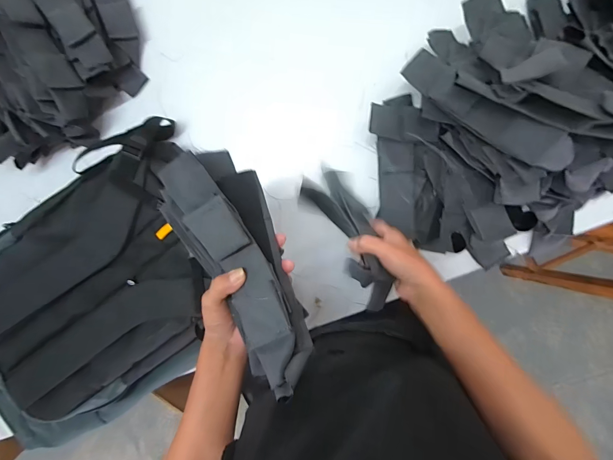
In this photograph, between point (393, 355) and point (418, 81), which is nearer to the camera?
point (393, 355)

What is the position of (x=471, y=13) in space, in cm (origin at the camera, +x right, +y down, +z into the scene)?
(20.2, -26.6, 41.5)

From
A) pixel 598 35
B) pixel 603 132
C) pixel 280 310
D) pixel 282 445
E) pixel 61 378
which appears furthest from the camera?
pixel 61 378

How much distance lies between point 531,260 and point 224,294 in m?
1.132

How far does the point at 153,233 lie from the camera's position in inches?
18.52

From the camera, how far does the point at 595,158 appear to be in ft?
1.287

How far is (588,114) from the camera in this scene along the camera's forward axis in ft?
1.137

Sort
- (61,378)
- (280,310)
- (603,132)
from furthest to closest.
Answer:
(61,378), (603,132), (280,310)

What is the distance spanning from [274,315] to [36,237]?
18.26 inches

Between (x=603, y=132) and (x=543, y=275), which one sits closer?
(x=603, y=132)

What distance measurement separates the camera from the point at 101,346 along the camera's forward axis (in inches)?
19.50

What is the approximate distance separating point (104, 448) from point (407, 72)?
7.902 ft

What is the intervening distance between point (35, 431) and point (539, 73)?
97.3 cm

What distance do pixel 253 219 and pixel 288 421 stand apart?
18.5 cm

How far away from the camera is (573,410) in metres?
1.290

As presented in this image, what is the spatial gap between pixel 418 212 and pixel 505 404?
26.1cm

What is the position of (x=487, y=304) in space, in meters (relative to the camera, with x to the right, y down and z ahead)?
(0.759, 0.316, 1.383)

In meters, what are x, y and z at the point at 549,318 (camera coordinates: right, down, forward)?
(0.895, 0.330, 1.226)

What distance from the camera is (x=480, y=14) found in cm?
41.2

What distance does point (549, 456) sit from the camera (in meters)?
0.280

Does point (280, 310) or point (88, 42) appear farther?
point (88, 42)

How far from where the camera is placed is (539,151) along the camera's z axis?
38.1 centimetres

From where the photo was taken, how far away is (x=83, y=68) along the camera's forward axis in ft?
1.461
